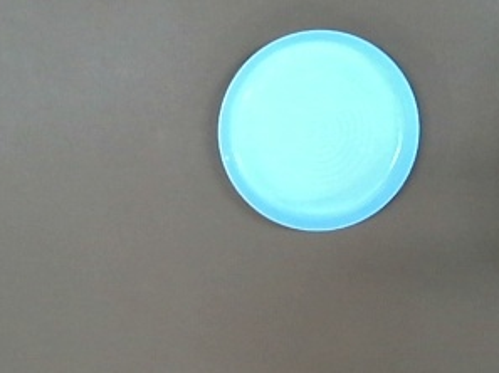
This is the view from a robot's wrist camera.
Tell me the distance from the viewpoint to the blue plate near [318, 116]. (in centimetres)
61.1 cm
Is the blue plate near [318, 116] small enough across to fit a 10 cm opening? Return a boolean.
False
